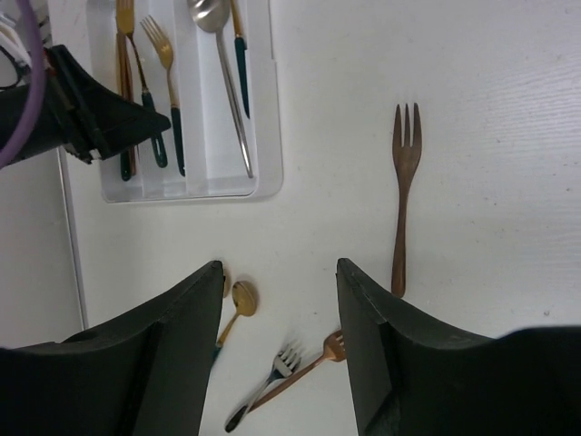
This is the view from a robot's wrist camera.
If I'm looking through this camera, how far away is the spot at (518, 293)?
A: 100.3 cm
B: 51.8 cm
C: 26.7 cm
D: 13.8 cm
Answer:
C
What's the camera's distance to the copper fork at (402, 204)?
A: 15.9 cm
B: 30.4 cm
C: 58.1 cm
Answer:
B
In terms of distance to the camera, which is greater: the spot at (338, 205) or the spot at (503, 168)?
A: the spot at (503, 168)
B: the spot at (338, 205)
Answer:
B
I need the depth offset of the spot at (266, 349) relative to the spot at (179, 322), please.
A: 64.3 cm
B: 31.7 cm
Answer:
B
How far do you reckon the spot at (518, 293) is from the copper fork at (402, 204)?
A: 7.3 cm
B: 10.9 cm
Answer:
B
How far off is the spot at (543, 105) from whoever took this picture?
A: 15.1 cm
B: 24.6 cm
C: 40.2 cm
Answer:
B
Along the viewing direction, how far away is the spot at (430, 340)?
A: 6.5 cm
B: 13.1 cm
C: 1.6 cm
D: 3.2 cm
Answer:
A
